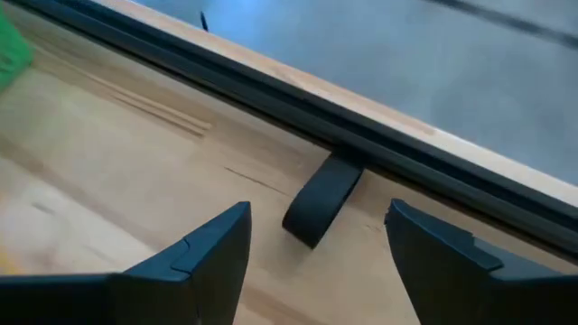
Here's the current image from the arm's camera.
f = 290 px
Should you shift left or right to be lined up with the black frame rail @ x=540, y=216?
Right.

Up or down from the gripper's aim in the wrist cam: how far to the black frame rail?
Down 20 mm.

how far is the black frame rail in front of gripper along the direction its pointing
~30 mm.

